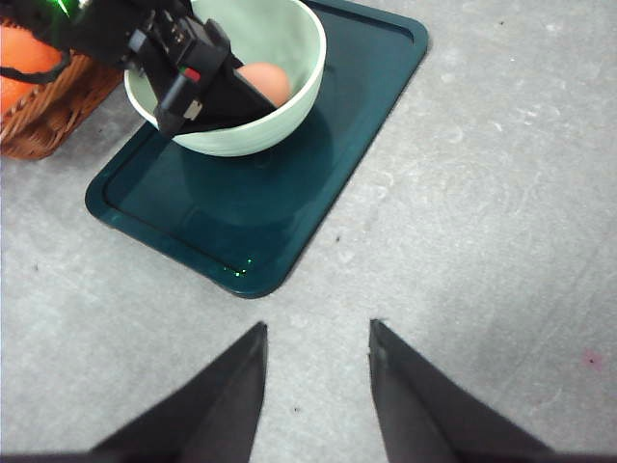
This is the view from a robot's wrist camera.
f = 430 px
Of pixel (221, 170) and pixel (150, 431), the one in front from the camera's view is pixel (150, 431).
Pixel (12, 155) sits 31.5 centimetres from the camera.
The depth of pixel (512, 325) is 25.0 centimetres.
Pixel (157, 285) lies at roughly 28.1 centimetres from the camera.
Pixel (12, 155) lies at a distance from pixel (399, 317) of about 29.4 centimetres.
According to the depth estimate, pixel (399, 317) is 25.8 centimetres from the camera.
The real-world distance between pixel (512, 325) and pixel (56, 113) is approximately 33.9 centimetres.
